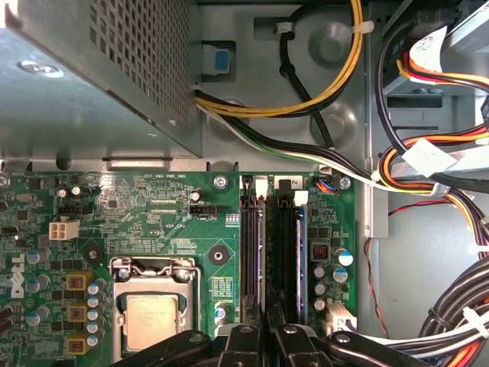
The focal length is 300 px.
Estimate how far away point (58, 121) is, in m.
0.092
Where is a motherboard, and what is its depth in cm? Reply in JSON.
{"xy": [153, 207], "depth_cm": 18.0}
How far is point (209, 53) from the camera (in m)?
0.191
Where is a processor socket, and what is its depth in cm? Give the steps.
Pixel: (153, 316)
Edges: (113, 310), (200, 306)
Span in the image = sqrt((200 - 113)**2 + (310 - 306)**2) = 87 px
True span ~ 5.0 cm
Distance from the camera = focal length * true span / span in the image = 300 * 5.0 / 87 = 17.2 cm
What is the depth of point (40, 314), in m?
0.177
